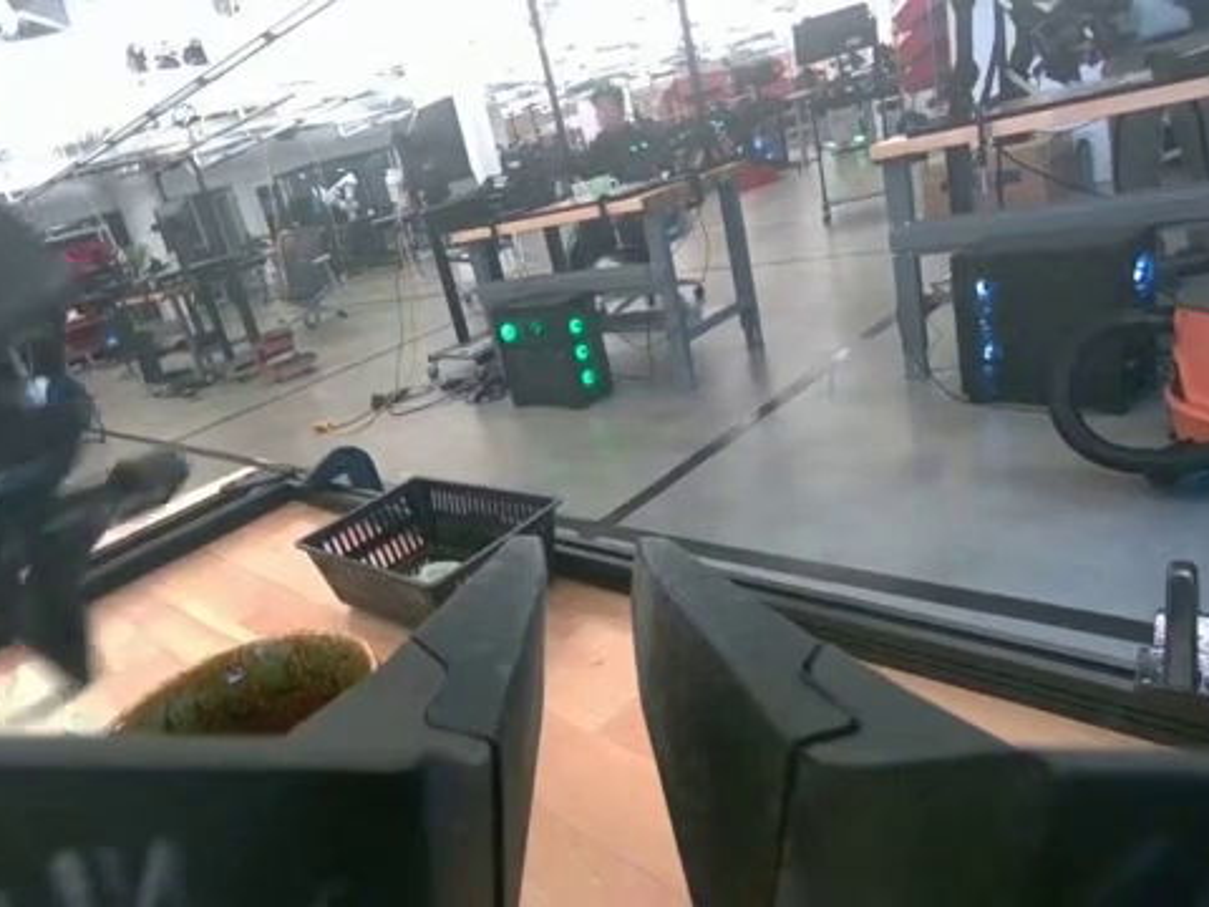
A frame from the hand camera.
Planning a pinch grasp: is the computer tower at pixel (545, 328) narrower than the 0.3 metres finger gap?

no

